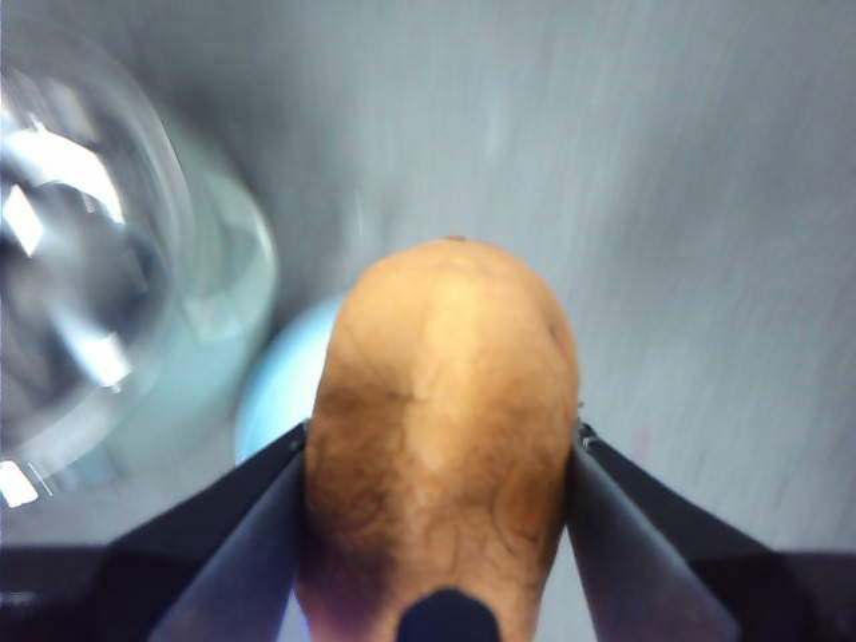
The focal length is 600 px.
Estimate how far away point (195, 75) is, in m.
0.446
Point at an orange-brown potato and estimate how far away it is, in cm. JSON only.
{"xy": [438, 448], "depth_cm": 9.8}
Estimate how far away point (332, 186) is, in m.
0.425
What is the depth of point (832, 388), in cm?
39.0
